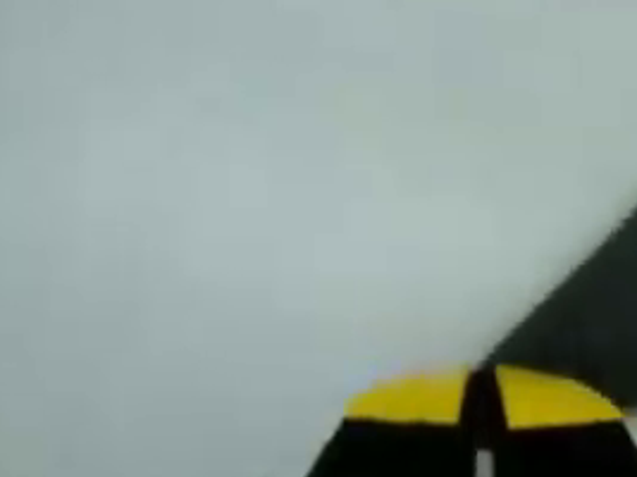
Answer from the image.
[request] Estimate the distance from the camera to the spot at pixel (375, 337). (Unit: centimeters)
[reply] 20 cm.
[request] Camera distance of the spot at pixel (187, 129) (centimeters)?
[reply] 26 cm.
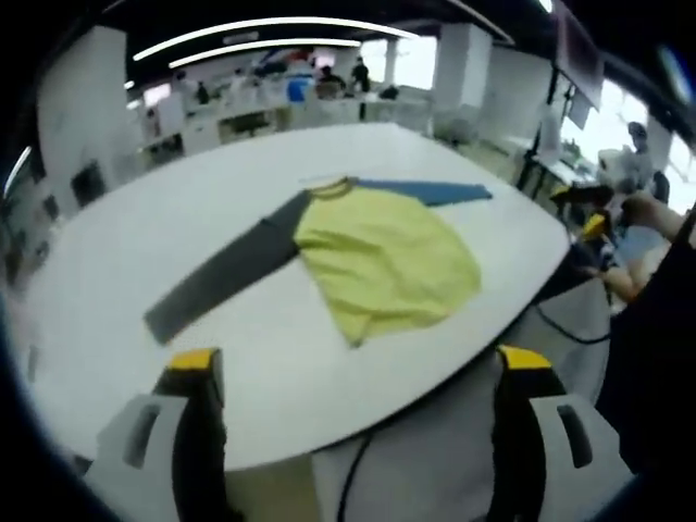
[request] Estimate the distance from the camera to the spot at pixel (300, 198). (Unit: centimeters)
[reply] 54 cm.
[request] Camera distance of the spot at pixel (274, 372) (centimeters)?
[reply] 25 cm.
